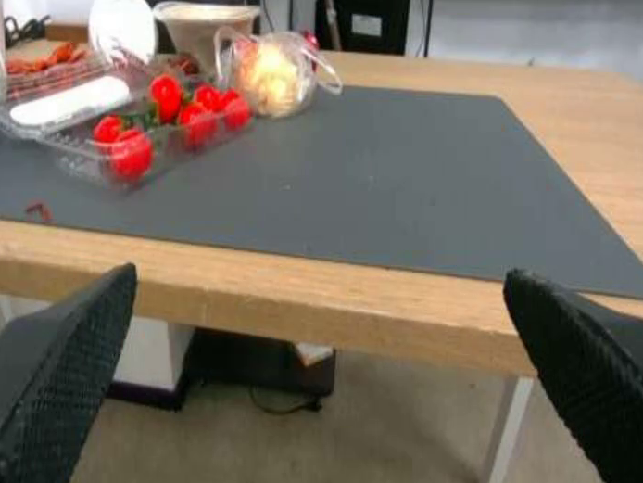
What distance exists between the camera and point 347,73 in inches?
26.21

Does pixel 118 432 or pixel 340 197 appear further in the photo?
pixel 118 432

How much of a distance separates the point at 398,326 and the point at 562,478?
1097mm

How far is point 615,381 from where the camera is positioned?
8.8cm

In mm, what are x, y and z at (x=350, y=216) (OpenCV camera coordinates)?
(18, -12, 305)

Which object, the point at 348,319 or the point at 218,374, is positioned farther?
the point at 218,374

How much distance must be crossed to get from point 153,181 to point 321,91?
28.0cm

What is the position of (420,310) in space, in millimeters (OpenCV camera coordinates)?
(48, 26, 231)

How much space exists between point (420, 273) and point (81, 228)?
210mm

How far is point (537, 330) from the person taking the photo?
11.2 cm

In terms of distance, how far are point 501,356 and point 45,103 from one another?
40.6cm

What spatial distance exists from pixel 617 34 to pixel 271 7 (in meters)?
2.039

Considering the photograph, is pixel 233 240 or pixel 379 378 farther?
pixel 379 378

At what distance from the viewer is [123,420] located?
1.106 m

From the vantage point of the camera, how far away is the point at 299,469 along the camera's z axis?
1.058 metres

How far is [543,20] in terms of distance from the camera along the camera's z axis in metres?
2.686

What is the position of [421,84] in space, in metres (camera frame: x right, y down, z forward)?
(0.130, -0.155, 0.621)

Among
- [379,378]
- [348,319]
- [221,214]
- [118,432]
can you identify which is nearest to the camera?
[348,319]

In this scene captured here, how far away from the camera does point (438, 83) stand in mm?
623

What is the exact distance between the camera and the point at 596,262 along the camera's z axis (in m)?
0.272

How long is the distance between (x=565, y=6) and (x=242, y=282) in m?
2.949

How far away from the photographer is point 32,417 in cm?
6.7

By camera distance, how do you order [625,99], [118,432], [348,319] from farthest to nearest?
[118,432] → [625,99] → [348,319]
